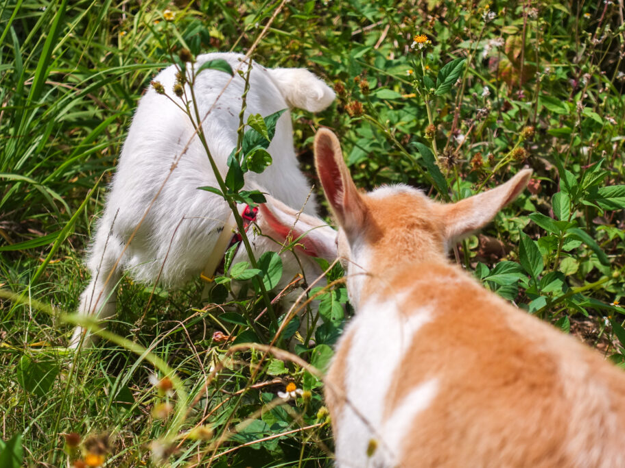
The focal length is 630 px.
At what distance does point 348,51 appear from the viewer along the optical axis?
402cm

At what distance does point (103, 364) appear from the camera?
2.80m

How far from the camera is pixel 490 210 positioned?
1.88m

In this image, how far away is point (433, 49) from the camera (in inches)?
155

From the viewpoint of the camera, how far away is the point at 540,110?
3854 millimetres

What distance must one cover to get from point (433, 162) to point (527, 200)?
1320 mm

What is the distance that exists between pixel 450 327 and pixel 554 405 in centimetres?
28

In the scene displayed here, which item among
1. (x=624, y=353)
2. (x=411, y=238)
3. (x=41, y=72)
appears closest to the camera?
(x=411, y=238)

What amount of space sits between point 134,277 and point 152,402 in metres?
0.57

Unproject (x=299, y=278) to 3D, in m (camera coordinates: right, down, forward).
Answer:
(-0.05, 0.17, 2.39)

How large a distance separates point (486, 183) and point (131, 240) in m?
1.97

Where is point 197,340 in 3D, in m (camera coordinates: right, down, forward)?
(-0.52, 0.48, 2.84)

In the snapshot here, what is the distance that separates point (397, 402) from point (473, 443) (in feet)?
0.66

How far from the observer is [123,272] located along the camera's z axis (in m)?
2.87

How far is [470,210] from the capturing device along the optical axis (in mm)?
1926

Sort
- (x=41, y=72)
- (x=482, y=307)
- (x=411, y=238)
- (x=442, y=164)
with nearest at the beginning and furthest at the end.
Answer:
1. (x=482, y=307)
2. (x=411, y=238)
3. (x=442, y=164)
4. (x=41, y=72)

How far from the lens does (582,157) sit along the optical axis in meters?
3.50

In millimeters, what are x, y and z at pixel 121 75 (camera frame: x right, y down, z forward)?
(-1205, -1001, 3961)

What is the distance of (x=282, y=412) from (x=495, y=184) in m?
2.08

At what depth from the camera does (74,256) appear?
10.7 feet

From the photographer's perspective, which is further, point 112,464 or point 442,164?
point 442,164

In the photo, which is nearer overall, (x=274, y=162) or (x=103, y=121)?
(x=274, y=162)

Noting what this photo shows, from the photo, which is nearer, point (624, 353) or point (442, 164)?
point (624, 353)
